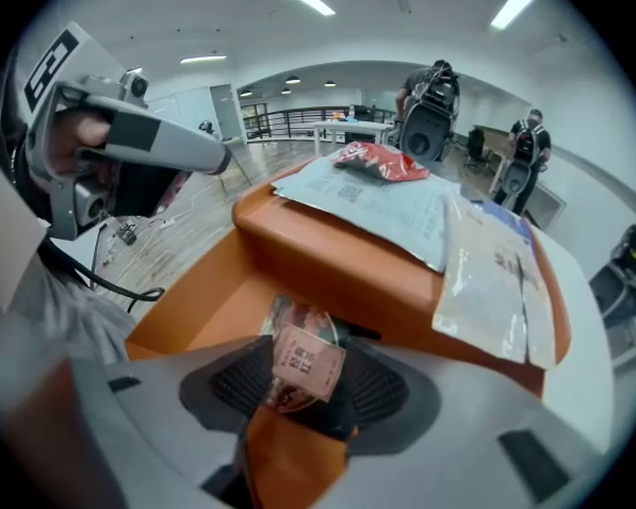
Query: What's the camera's distance to the point at (379, 168)?
Options: 0.9 inches | 1.8 inches | 8.6 inches | 4.0 inches
Result: 4.0 inches
Query: Say whether the point at (258, 212) is located less than 9 inches from the camera that shot this.
Options: No | Yes
Result: Yes
Query: Which is closest to the camera between the point at (229, 304) and the point at (299, 151)?
Options: the point at (299, 151) | the point at (229, 304)
Result: the point at (229, 304)
